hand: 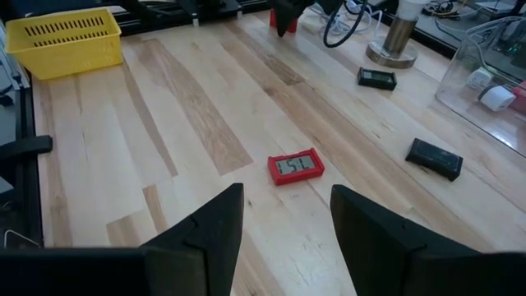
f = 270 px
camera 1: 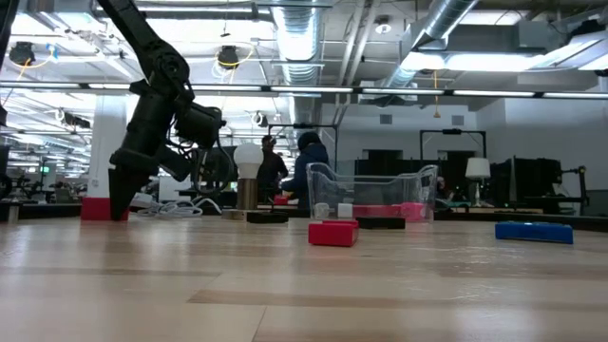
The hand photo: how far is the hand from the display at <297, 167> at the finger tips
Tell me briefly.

roughly 0.213 meters

